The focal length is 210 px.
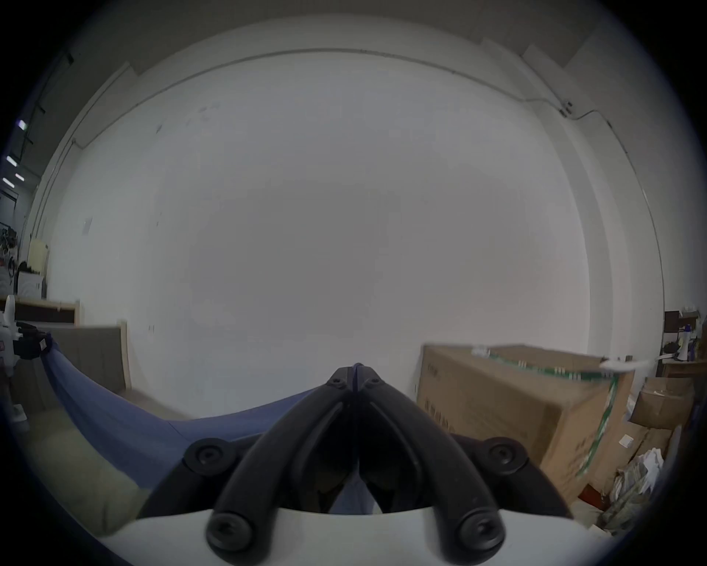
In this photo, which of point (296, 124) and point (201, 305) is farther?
point (296, 124)

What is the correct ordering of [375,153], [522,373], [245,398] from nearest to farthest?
[522,373], [245,398], [375,153]

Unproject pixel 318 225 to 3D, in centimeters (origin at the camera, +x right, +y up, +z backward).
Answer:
(-13.7, 22.5, -79.0)

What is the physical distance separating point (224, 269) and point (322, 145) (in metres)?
0.712

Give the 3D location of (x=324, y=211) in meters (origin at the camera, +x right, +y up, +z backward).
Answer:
(-0.115, 0.287, -0.799)

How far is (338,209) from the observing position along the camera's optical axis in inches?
31.58

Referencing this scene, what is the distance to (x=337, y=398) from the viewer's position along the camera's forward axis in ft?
0.263

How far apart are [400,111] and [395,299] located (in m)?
1.040

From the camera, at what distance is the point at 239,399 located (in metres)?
0.691

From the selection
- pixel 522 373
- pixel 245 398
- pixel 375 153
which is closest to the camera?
pixel 522 373

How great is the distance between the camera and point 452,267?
0.794 metres

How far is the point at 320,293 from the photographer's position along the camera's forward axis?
2.495 feet

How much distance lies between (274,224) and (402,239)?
518 mm

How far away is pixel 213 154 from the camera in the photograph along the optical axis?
824 mm

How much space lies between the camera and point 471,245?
808 millimetres

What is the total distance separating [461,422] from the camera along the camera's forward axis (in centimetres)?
39.0

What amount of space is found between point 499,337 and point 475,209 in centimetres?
59.6

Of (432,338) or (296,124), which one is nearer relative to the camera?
(432,338)

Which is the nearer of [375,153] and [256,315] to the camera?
[256,315]

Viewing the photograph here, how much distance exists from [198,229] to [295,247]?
19.64 inches

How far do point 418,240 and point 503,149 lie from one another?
3.039 feet

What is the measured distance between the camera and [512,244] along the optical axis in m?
0.821

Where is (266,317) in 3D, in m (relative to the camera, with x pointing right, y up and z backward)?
(-0.327, -0.129, -0.741)
